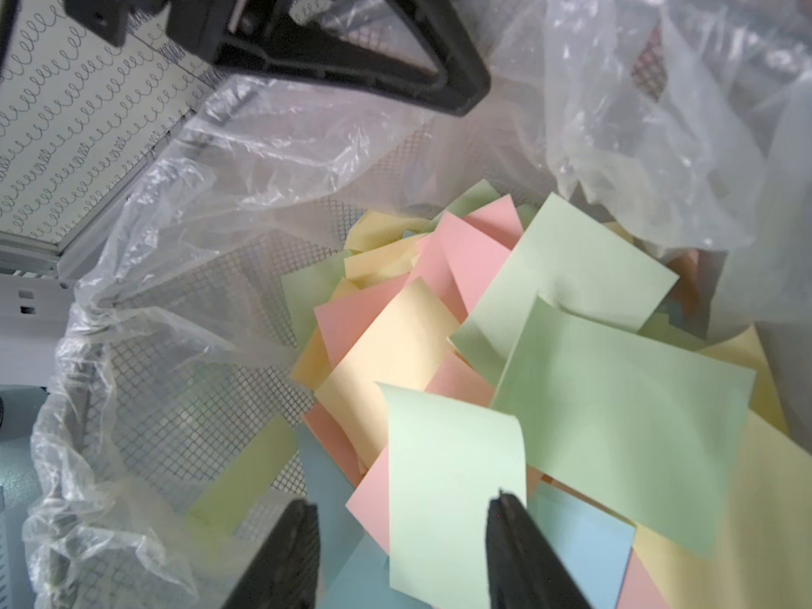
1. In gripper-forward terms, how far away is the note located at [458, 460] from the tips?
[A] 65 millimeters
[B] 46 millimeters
B
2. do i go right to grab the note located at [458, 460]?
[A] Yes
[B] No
A
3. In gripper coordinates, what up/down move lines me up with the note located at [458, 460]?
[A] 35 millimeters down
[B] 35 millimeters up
A
